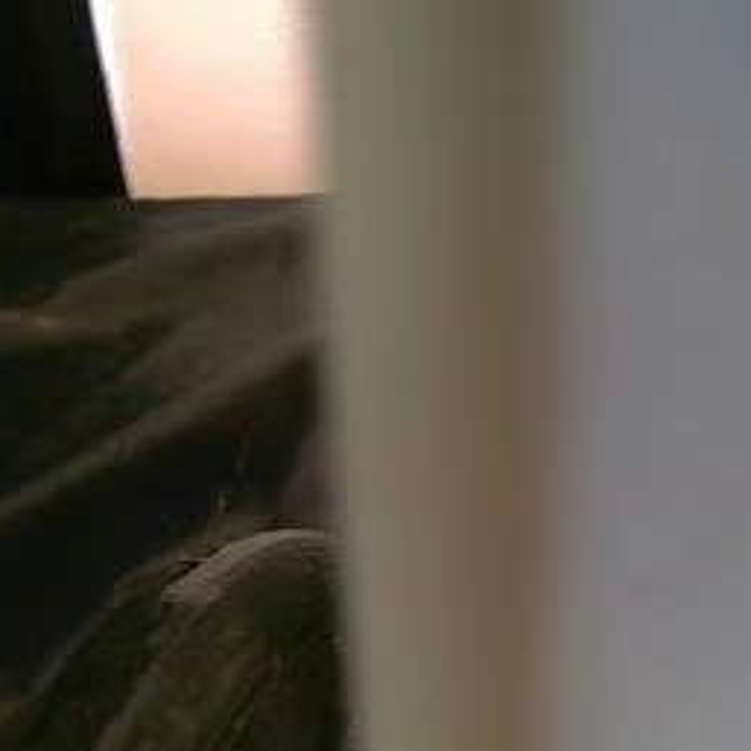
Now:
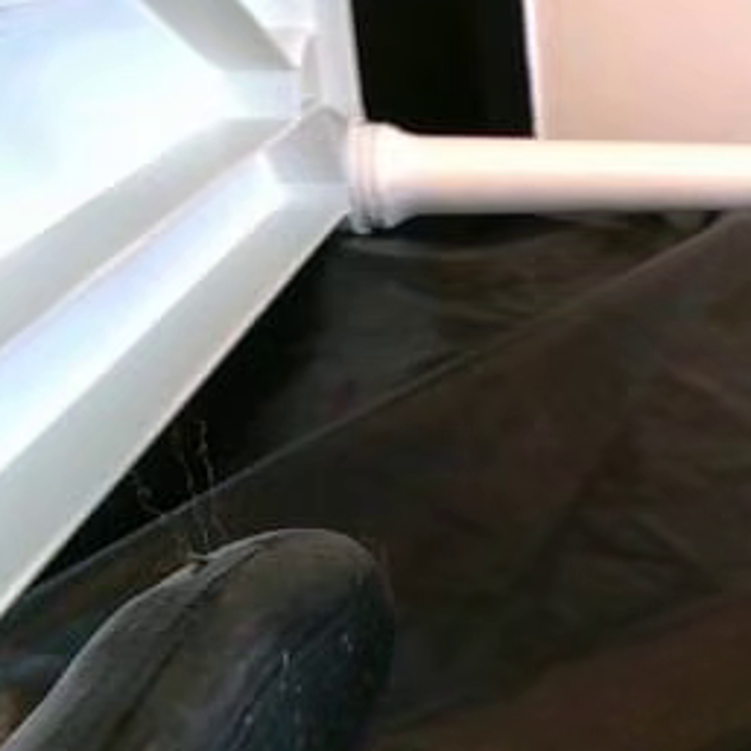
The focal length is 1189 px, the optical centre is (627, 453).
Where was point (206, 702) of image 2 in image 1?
on the gripper
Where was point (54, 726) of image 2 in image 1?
on the gripper
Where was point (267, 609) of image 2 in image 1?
on the gripper
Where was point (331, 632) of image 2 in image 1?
on the gripper
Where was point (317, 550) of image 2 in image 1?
on the gripper
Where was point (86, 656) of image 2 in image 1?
on the gripper
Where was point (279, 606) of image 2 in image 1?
on the gripper
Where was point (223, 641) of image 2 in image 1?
on the gripper
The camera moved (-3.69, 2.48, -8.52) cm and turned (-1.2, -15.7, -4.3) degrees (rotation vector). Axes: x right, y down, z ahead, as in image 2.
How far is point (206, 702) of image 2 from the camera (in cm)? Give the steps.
Same point in image 1: it moves with the camera, so can't triangulate
Depth ~ 6.9 cm
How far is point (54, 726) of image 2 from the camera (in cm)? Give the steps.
Same point in image 1: it moves with the camera, so can't triangulate
Depth ~ 6.8 cm
